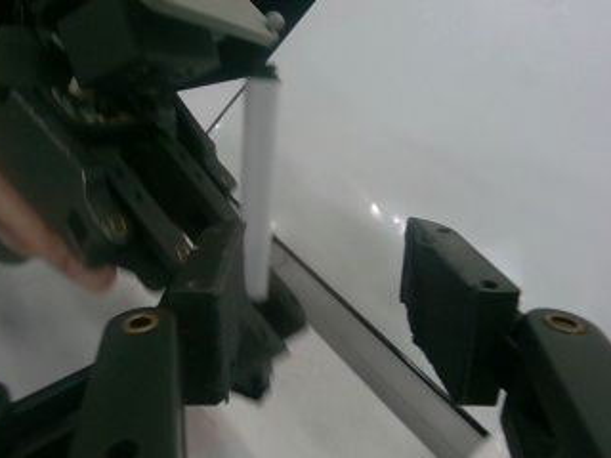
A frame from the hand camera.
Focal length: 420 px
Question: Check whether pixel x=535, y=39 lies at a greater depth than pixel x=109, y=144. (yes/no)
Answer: yes

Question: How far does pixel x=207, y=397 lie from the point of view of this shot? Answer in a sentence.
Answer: The depth is 7.3 centimeters.

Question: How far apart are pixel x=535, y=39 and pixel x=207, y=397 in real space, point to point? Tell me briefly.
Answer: approx 25.8 centimeters

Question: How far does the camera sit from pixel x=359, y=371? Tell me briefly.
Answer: 23.2 centimeters.

